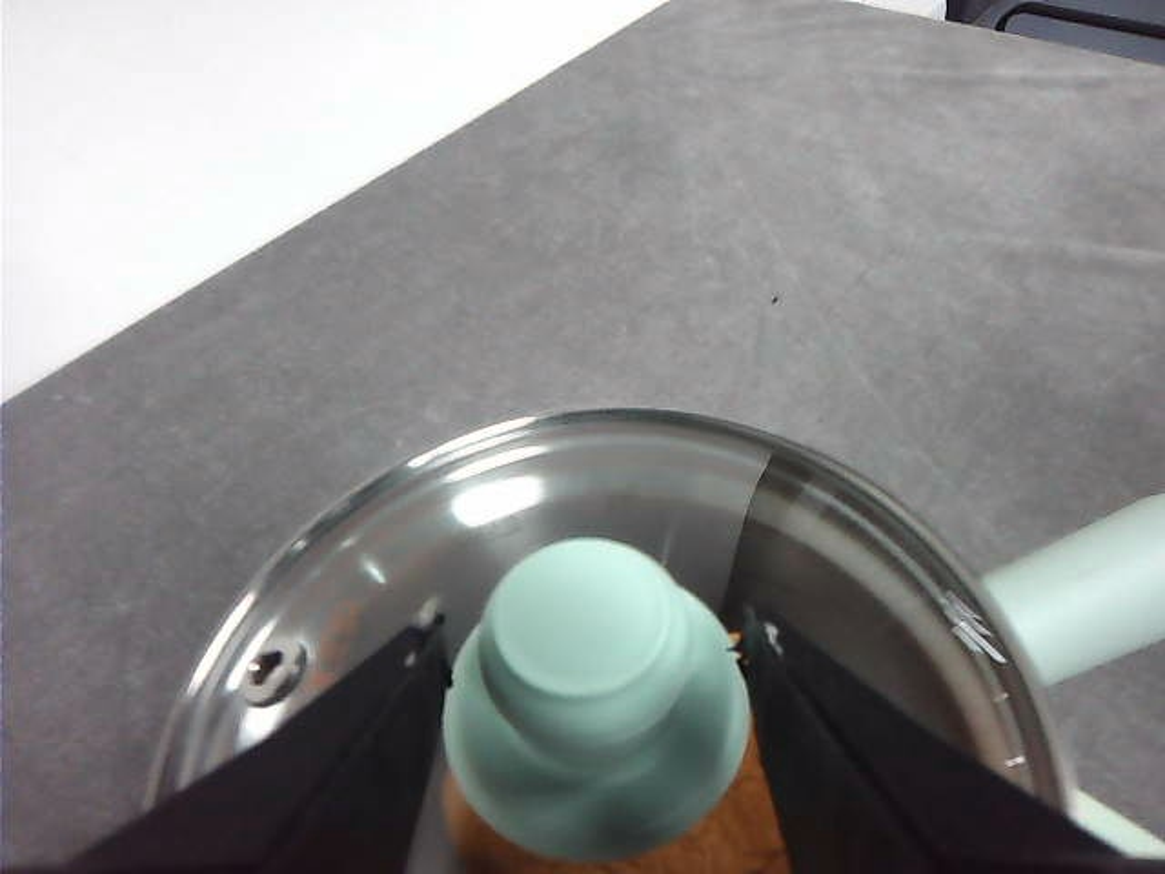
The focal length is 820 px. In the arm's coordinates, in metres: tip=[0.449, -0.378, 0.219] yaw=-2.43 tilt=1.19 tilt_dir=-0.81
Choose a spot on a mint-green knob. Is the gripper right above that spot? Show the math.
Mint-green knob: at (596, 705)
Spot straight below the gripper: (603, 636)
Error right in the picture ≈ -0.001 m
Error up in the picture ≈ -0.014 m
Picture right, in the arm's axes = (cos(yaw), sin(yaw)) = (cos(-2.43), sin(-2.43)) = (-0.757, -0.653)
Picture up, in the arm's axes = (-sin(yaw), cos(yaw)) = (0.653, -0.757)
Move = error right × picture right + error up × picture up = -0.001 × (-0.757, -0.653) + (-0.014) × (0.653, -0.757) = (-0.008, 0.011) m
Target = tip + move = (0.449, -0.378) + (-0.008, 0.011) = (0.441, -0.367) m
Length of the move = √((-0.008)² + 0.011²) = 0.014 m
Lined up (within 0.02 m)? 0.014 < 0.02, so yes
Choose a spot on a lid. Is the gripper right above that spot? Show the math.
Lid: at (750, 518)
Spot straight below the gripper: (603, 636)
Error right in the picture ≈ 0.030 m
Error up in the picture ≈ 0.059 m
Picture right, in the arm's axes = (cos(yaw), sin(yaw)) = (cos(-2.43), sin(-2.43)) = (-0.757, -0.653)
Picture up, in the arm's axes = (-sin(yaw), cos(yaw)) = (0.653, -0.757)
Move = error right × picture right + error up × picture up = 0.030 × (-0.757, -0.653) + 0.059 × (0.653, -0.757) = (0.016, -0.064) m
Target = tip + move = (0.449, -0.378) + (0.016, -0.064) = (0.465, -0.442) m
Length of the move = √(0.016² + (-0.064)²) = 0.066 m
Lined up (within 0.02 m)? 0.066 ≥ 0.02, so no
